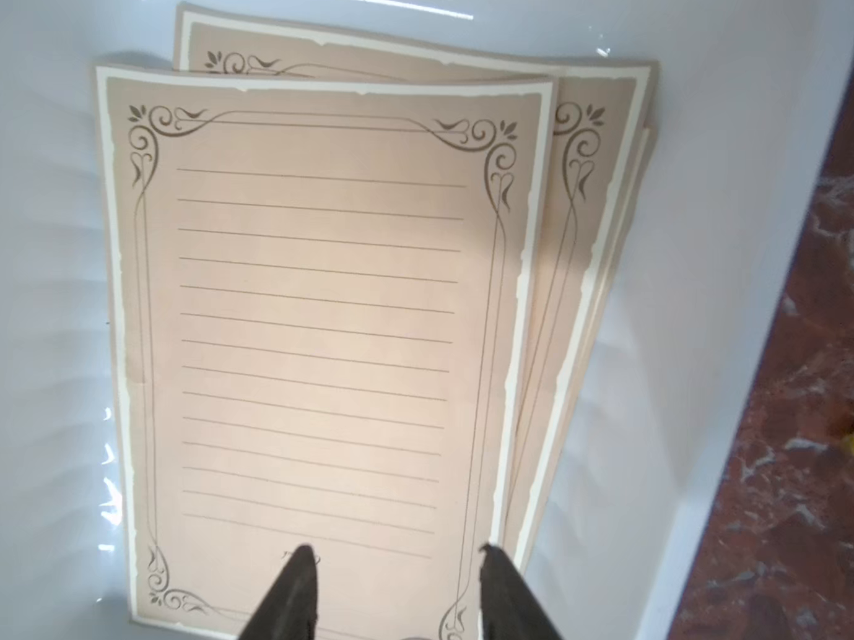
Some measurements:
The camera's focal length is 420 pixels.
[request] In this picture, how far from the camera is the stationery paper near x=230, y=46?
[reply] about 6.8 inches
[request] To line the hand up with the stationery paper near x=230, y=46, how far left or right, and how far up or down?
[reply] 2.8 inches to the left, 4.2 inches up
